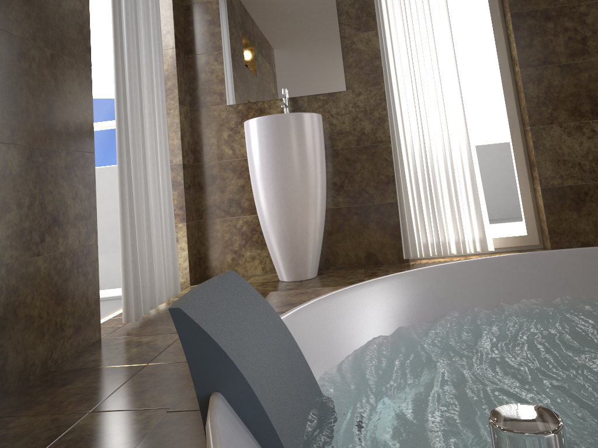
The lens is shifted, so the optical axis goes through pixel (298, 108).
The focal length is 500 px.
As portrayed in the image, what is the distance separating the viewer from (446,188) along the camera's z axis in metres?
2.96

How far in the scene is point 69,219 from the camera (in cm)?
182

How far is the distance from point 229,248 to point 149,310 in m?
0.81

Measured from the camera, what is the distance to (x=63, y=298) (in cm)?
173

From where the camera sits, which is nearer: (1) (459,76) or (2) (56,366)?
(2) (56,366)

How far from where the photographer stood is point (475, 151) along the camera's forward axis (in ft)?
9.84

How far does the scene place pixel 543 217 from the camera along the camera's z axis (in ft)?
9.66

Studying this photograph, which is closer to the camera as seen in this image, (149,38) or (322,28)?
(149,38)

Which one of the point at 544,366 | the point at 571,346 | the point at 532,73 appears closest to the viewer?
the point at 544,366

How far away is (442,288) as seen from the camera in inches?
59.9

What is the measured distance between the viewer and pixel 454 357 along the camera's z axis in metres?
1.12

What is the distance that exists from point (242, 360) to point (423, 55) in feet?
8.50

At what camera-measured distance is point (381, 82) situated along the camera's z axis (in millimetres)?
3144

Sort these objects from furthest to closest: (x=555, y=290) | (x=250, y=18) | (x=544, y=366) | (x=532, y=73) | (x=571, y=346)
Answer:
(x=250, y=18) → (x=532, y=73) → (x=555, y=290) → (x=571, y=346) → (x=544, y=366)

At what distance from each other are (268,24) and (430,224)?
5.23 feet

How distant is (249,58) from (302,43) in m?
0.36

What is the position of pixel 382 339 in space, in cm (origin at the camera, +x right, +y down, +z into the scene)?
(21, 59, 129)

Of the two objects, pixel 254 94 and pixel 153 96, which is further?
pixel 254 94

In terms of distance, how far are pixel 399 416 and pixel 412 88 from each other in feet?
7.73

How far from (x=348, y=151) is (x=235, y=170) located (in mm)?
722

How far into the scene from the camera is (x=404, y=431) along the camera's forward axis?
810 millimetres

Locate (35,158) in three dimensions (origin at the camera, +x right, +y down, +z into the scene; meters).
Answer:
(-0.87, 0.17, 1.67)

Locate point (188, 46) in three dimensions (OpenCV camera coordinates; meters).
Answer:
(-0.73, -0.41, 3.34)
